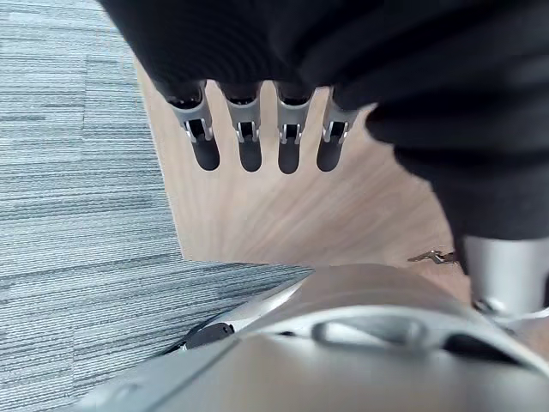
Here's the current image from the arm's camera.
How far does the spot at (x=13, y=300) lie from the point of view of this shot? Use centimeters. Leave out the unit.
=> 41
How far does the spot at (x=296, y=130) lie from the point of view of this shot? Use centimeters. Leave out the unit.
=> 14
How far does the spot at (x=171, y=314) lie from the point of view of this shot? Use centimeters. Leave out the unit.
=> 47
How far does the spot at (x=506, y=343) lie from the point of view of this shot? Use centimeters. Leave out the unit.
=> 8
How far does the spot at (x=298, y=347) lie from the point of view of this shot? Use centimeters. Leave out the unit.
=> 8
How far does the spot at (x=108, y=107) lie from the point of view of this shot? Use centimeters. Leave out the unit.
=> 60
